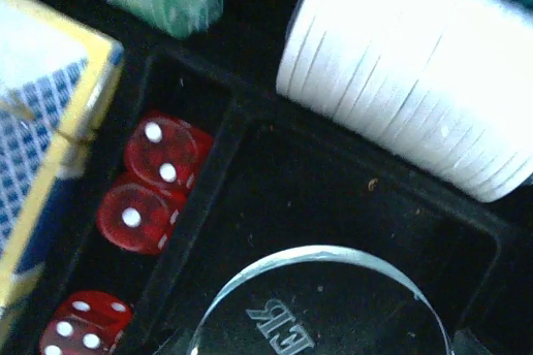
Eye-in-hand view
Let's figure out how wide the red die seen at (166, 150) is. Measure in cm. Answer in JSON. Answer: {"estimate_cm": 1.7}
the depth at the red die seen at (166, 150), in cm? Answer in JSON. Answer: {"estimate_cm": 9.3}
